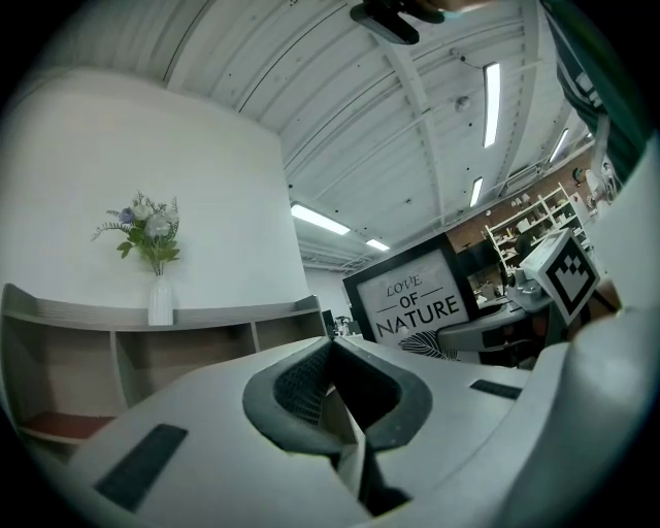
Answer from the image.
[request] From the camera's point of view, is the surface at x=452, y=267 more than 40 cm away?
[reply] No.
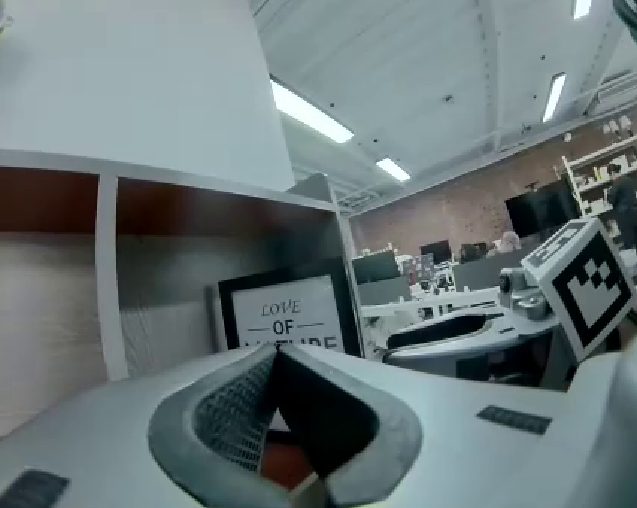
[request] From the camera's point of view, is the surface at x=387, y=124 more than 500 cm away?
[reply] No.
